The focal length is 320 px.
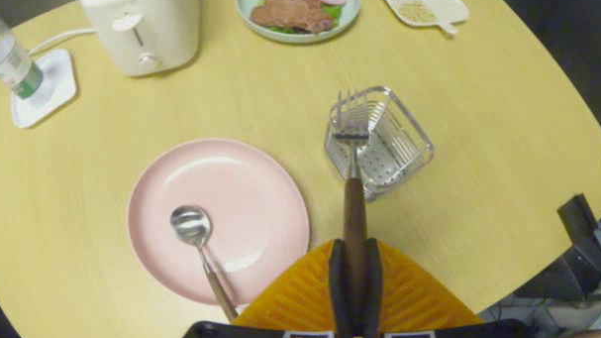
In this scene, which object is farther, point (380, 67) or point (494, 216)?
point (380, 67)

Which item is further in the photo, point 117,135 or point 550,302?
point 550,302

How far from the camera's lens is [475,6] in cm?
50.8

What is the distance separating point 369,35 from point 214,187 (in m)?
0.352

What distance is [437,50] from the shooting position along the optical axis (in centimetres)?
46.1

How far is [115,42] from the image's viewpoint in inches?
13.17

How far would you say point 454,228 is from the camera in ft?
1.196

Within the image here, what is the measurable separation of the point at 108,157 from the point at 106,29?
7.22 inches

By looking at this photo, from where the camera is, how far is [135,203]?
0.337m

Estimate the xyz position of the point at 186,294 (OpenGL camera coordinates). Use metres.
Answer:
(-0.127, -0.159, -0.313)

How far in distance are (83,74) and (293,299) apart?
51.2 cm

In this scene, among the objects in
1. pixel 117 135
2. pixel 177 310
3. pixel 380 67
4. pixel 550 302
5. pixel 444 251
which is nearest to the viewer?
pixel 177 310

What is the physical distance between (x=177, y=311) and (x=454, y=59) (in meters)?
0.573

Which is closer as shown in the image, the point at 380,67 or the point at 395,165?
the point at 395,165

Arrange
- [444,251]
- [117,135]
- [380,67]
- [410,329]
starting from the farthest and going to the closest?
[380,67]
[117,135]
[444,251]
[410,329]

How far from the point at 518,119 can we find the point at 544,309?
109.3cm

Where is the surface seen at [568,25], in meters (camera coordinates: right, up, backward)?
(0.749, 0.441, -0.593)

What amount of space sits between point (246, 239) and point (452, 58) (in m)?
0.436

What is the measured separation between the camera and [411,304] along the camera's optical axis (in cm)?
9.4

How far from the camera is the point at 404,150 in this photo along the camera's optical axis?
35.2cm

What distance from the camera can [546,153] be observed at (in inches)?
15.78

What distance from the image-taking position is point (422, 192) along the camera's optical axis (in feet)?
1.250

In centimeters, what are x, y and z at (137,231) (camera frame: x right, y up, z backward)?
(-18.6, -8.7, -33.0)
